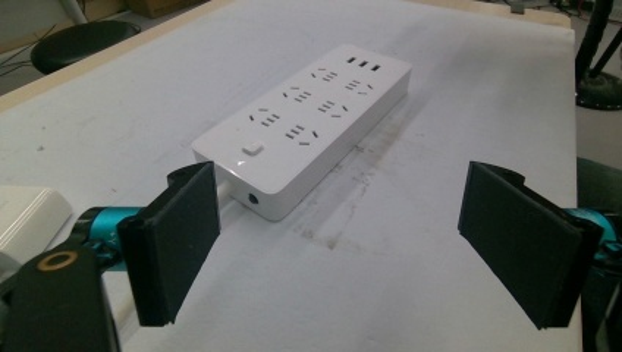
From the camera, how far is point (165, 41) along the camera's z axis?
43.4 cm

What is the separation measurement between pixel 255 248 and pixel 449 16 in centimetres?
47.6

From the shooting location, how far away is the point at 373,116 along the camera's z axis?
0.284 metres

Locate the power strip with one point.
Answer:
(307, 126)

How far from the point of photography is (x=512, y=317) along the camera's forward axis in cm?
17.8

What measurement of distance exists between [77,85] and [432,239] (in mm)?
401

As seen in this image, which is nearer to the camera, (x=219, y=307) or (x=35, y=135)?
(x=219, y=307)

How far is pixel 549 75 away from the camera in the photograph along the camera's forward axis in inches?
14.34

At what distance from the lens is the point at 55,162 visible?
10.62 inches

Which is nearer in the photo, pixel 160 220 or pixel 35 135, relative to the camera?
pixel 160 220

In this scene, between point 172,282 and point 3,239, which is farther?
point 3,239

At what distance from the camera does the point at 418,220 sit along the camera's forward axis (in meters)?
0.224

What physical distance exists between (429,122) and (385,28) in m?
0.224

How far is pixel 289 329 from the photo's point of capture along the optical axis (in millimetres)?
175

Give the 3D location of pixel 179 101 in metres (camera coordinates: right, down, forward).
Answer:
(-0.137, -0.077, 0.331)

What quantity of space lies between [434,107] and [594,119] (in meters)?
1.383

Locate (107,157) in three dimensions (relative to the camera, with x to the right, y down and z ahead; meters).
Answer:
(-0.175, -0.016, 0.273)

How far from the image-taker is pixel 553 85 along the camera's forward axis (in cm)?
34.8
